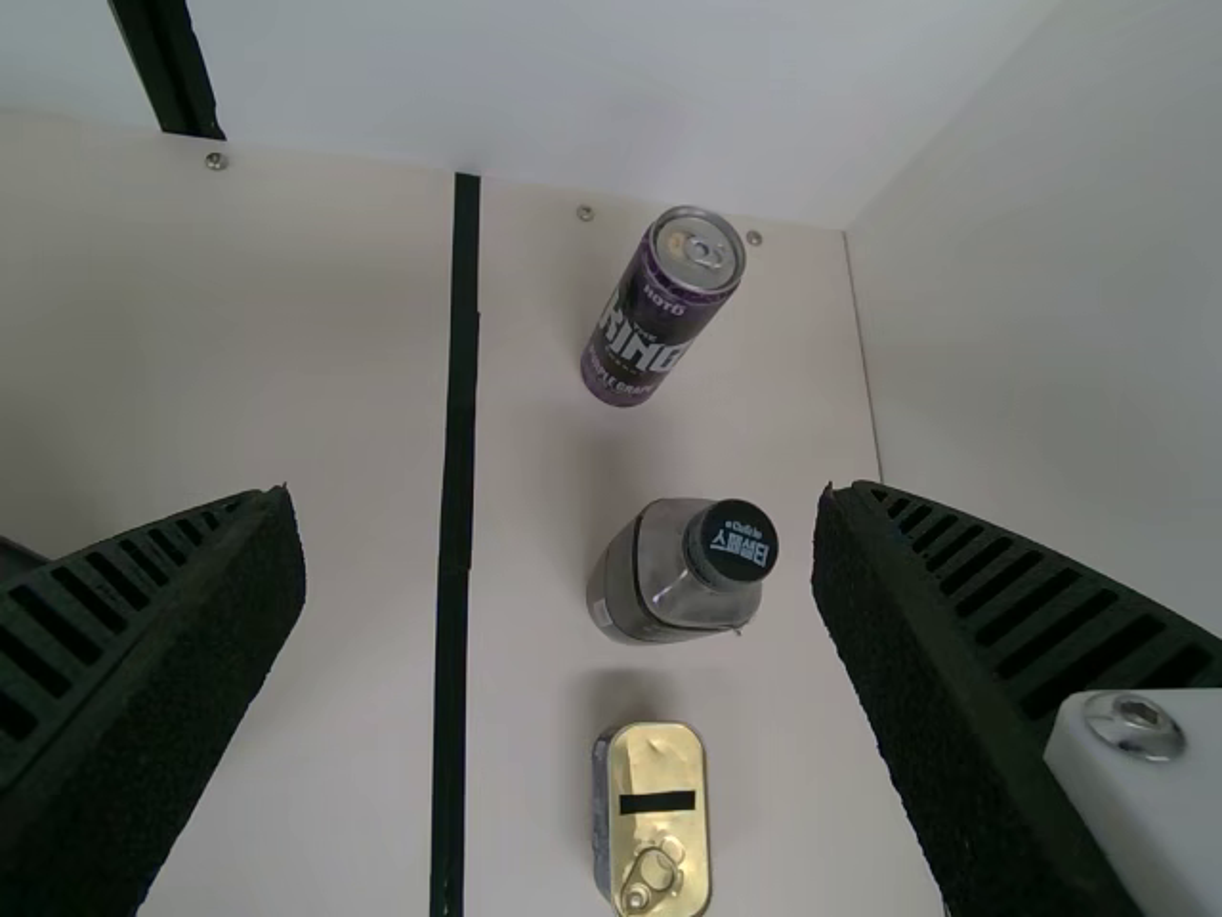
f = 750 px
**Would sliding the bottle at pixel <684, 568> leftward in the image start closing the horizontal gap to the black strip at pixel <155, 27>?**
Yes.

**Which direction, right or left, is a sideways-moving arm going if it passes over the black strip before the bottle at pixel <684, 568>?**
Right.

